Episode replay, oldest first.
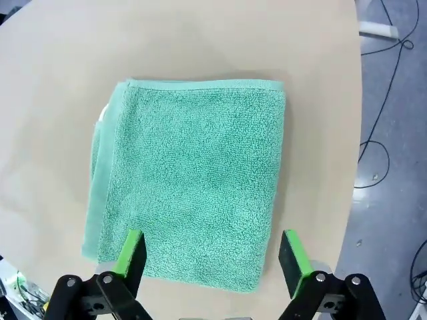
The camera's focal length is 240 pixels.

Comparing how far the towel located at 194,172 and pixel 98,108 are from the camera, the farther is pixel 98,108.
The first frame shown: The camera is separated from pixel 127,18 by 22.6 centimeters.
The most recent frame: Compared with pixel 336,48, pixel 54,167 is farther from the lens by 12.1 centimeters.
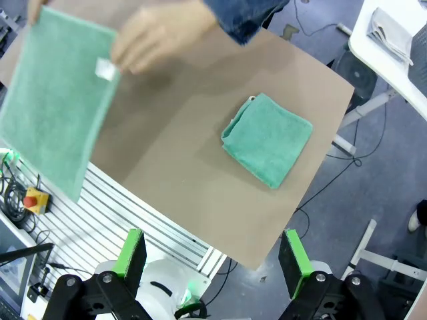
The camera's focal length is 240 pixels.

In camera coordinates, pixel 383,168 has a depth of 149.1 centimeters.
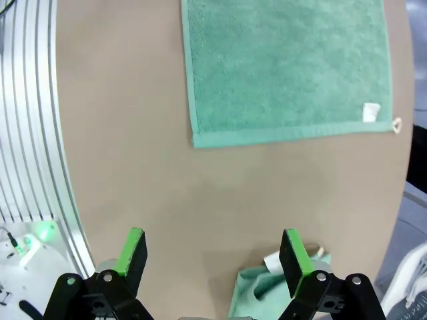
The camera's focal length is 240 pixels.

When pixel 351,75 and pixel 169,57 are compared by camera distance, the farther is pixel 351,75.
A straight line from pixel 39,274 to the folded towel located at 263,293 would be 41.4 centimeters long.
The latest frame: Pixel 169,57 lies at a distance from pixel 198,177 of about 15.1 centimeters.
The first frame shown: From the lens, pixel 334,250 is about 20.4 centimeters away.
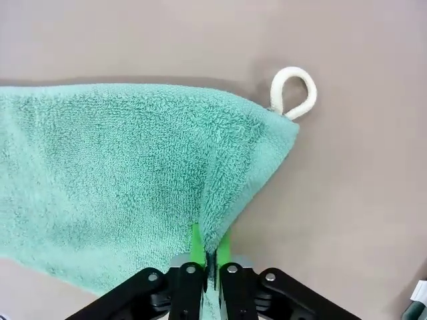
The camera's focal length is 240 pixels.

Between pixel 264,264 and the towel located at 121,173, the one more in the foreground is the towel located at 121,173.
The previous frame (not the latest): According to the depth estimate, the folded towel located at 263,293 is 31.4 centimeters from the camera.
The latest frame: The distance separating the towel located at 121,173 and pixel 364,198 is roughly 15.7 centimeters.
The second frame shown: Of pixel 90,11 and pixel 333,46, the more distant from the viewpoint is pixel 333,46.
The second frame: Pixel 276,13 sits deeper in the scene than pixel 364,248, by 23.9 centimeters.
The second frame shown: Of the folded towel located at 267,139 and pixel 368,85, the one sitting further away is pixel 368,85.
